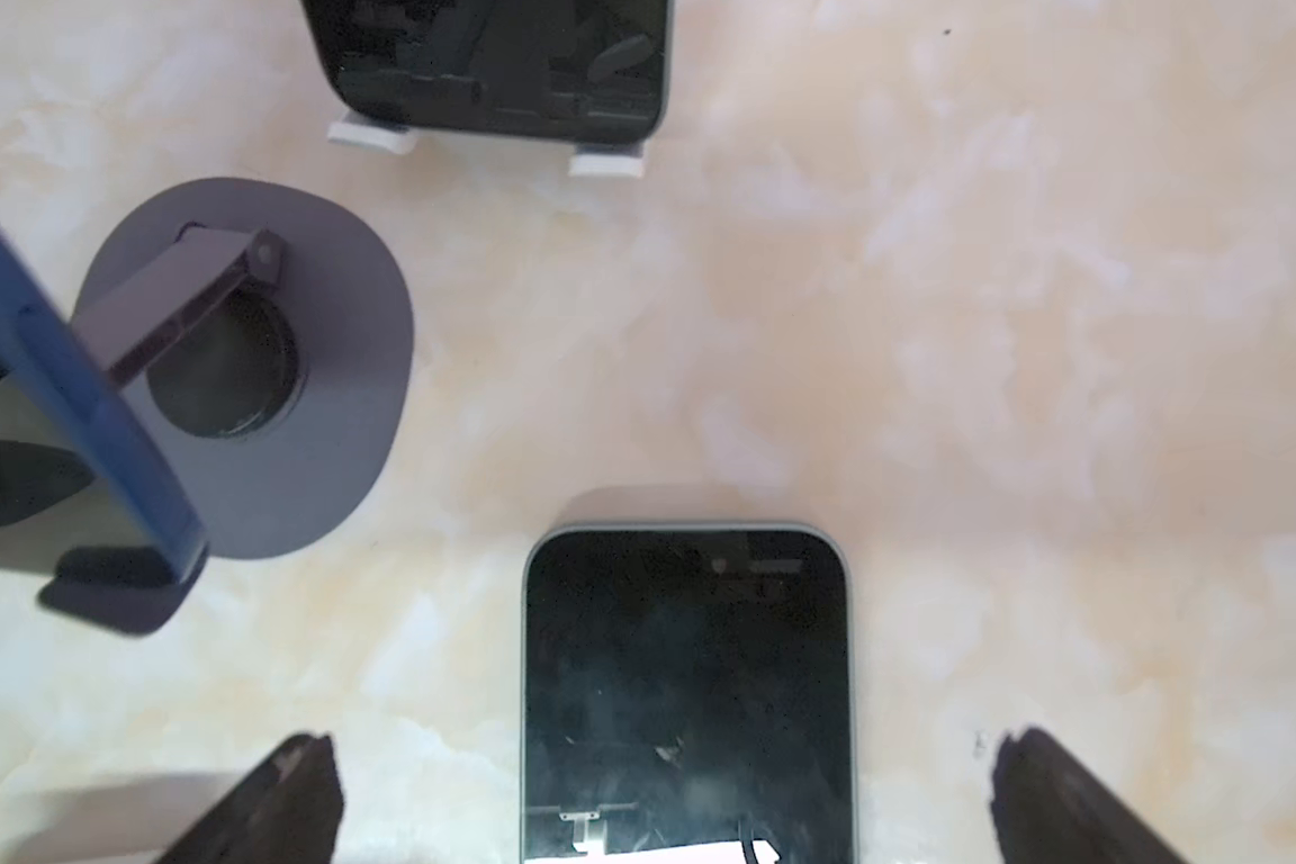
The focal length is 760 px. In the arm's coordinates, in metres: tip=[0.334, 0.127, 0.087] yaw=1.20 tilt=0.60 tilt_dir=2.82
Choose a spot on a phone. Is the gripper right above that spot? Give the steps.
Phone: at (684, 627)
Going straight down, the gripper lands at: (663, 641)
Gap right in the picture ~ 0.004 m
Gap up in the picture ~ 0.003 m
Picture right, in the arm's axes = (cos(yaw), sin(yaw)) = (cos(1.20), sin(1.20)) = (0.362, 0.932)
Picture up, in the arm's axes = (-sin(yaw), cos(yaw)) = (-0.932, 0.362)
Move = gap right * picture right + gap up * picture up = 0.004 * (0.362, 0.932) + 0.003 * (-0.932, 0.362) = (-0.001, 0.005) m
New position = tip + move = (0.334, 0.127) + (-0.001, 0.005) = (0.333, 0.132) m
Length of the move = sqrt((-0.001)**2 + 0.005**2) = 0.005 m
Lined up (within 0.02 m)? 0.005 < 0.02, so yes
